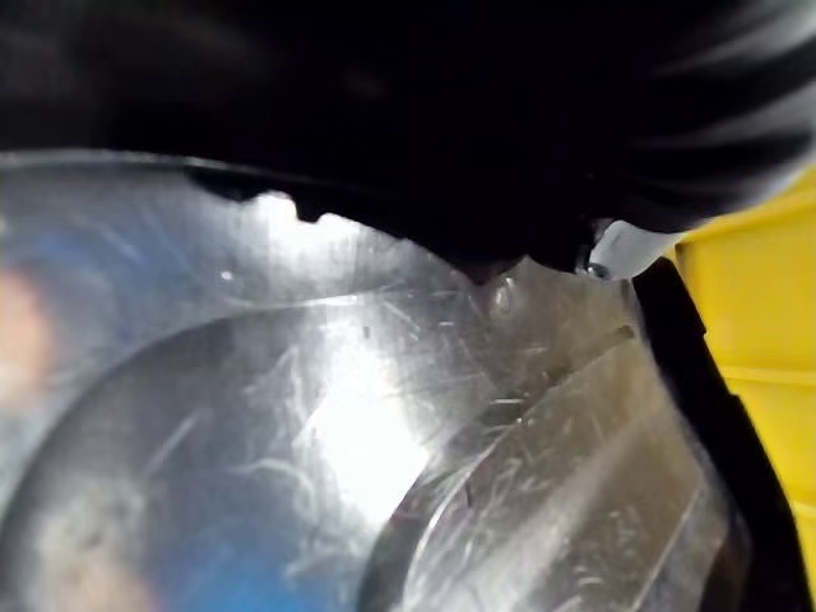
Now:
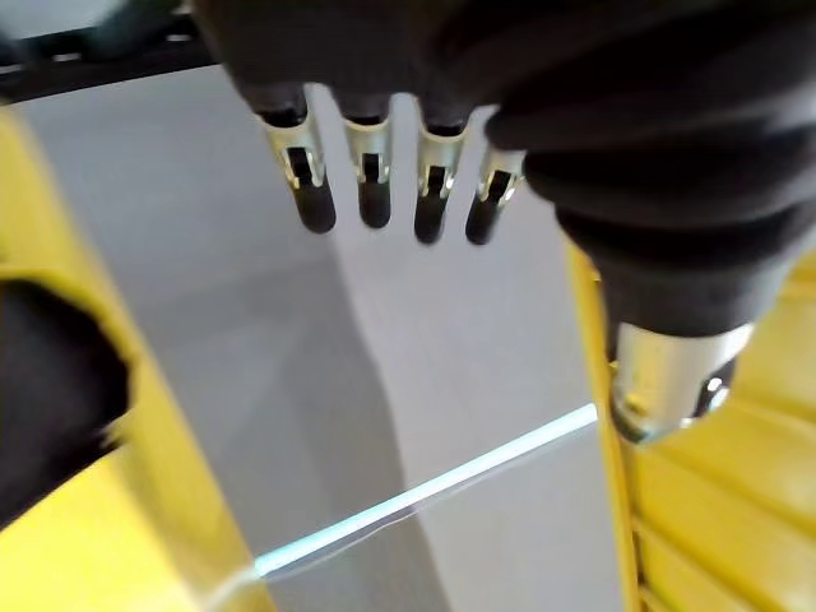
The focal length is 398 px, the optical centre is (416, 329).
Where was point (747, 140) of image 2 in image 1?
on the gripper
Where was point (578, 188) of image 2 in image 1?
on the gripper
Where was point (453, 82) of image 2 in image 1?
on the gripper
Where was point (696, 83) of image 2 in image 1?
on the gripper
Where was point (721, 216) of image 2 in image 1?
on the gripper
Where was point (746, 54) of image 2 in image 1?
on the gripper
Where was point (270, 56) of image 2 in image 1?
on the gripper
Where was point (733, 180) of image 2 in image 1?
on the gripper
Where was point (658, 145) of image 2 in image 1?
on the gripper
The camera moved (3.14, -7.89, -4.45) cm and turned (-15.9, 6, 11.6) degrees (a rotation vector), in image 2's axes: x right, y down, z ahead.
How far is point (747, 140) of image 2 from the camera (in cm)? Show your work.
Match in image 1: it moves with the camera, so can't triangulate
Estimated depth ≈ 4.7 cm
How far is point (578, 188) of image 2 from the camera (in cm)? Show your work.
Match in image 1: it moves with the camera, so can't triangulate
Estimated depth ≈ 6.5 cm
